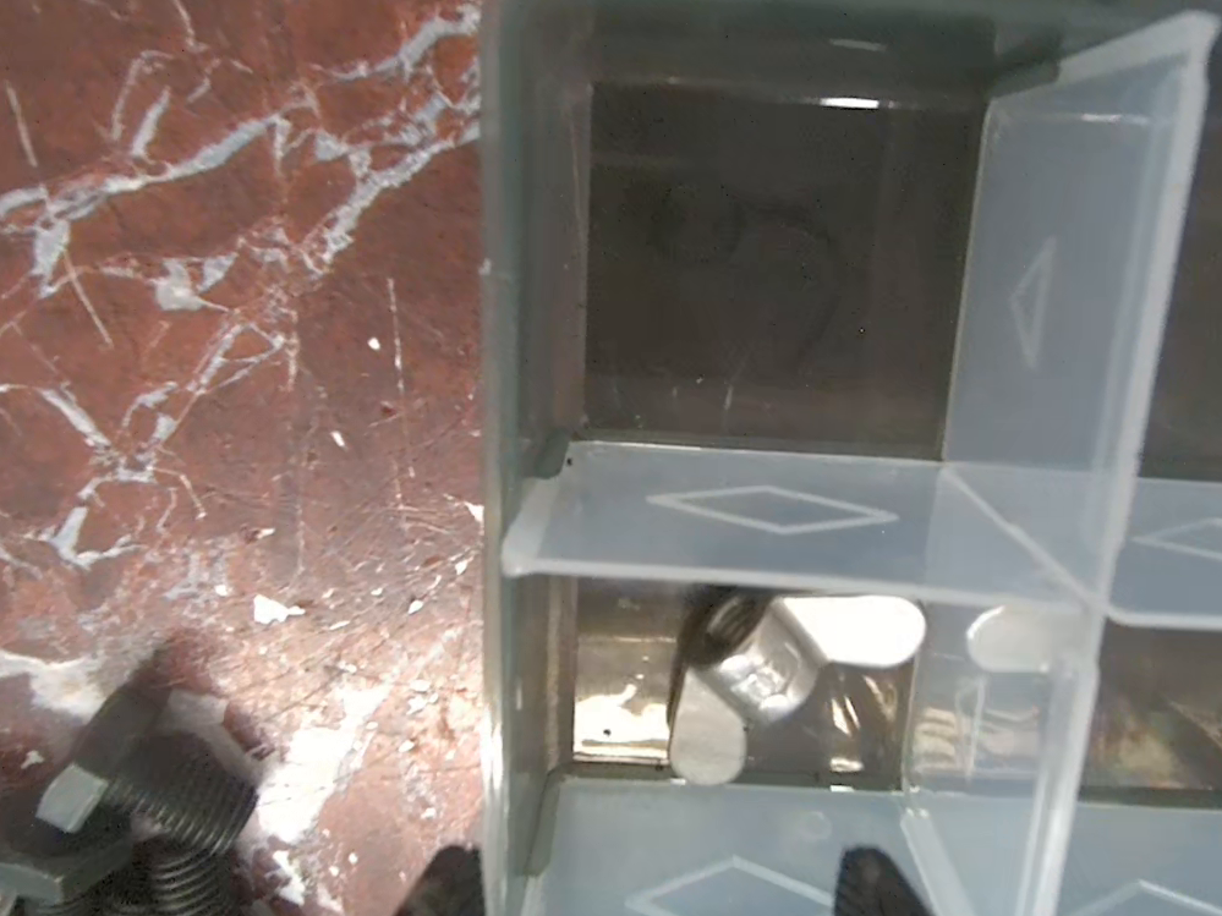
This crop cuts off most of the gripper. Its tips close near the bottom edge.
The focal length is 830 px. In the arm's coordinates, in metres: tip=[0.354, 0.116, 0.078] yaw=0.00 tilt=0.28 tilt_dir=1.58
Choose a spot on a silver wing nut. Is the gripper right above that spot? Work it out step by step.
Silver wing nut: pixel (762, 678)
Where the gripper would land: (659, 624)
Error right in the picture ≈ 0.018 m
Error up in the picture ≈ -0.002 m
Picture right, in the arm's axes = (cos(yaw), sin(yaw)) = (cos(0.00), sin(0.00)) = (1.000, 0.000)
Picture up, in the arm's axes = (-sin(yaw), cos(yaw)) = (0.000, 1.000)
Move = error right × picture right + error up × picture up = 0.018 × (1.000, 0.000) + (-0.002) × (0.000, 1.000) = (0.018, -0.002) m
New position = tip + move = (0.354, 0.116) + (0.018, -0.002) = (0.372, 0.114) m
Distance to move = √(0.018² + (-0.002)²) = 0.018 m
Lined up (within 0.02 m)? 0.018 < 0.02, so yes
